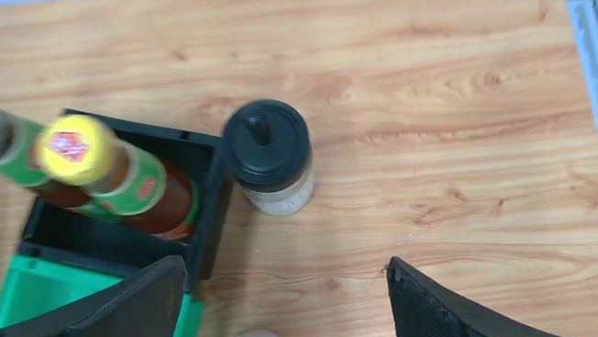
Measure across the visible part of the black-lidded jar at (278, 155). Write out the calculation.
Physical size ≈ 5.6 cm
Edge pixels: (231, 167), (311, 148)
Size in pixels = sqrt((311 - 231)^2 + (167 - 148)^2) = 82 px
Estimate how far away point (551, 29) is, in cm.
39.1
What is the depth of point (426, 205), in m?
0.364
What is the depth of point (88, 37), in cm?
41.9
